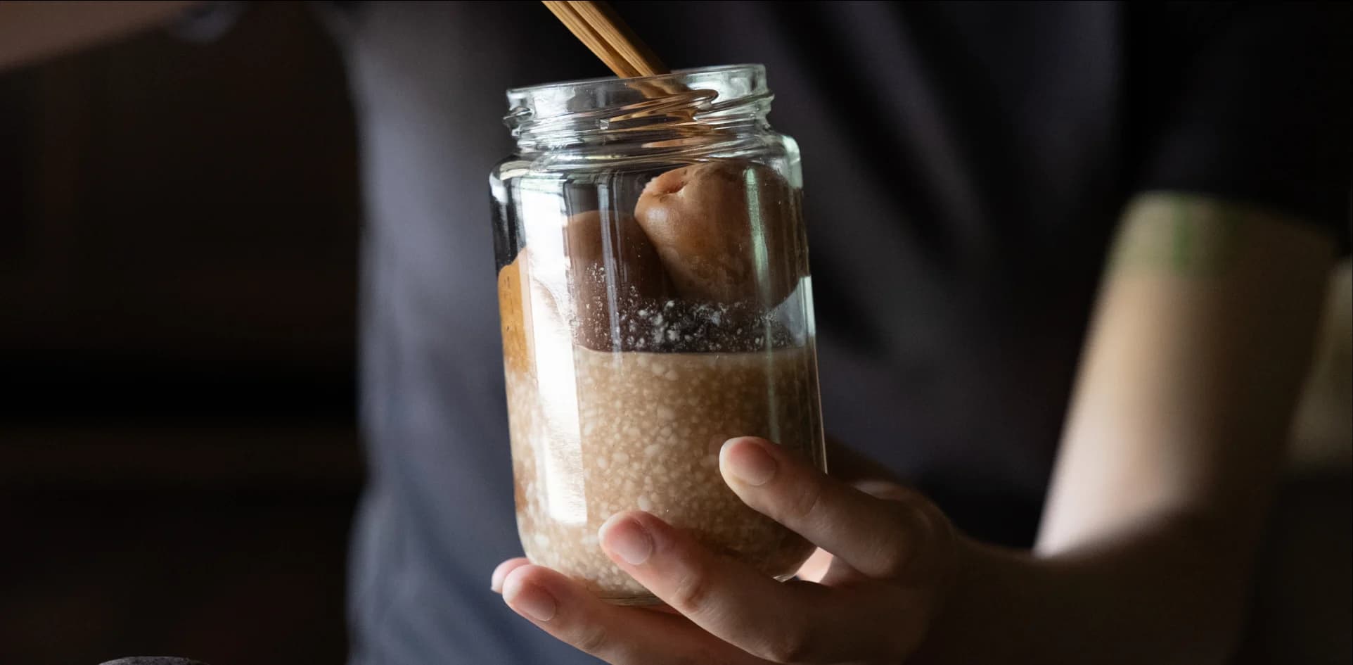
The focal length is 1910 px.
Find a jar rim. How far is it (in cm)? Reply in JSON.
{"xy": [641, 108], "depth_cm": 47.6}
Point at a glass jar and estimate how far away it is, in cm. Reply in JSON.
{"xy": [652, 313], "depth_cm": 47.1}
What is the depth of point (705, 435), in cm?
46.8
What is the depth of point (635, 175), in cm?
47.9
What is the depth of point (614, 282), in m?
0.47
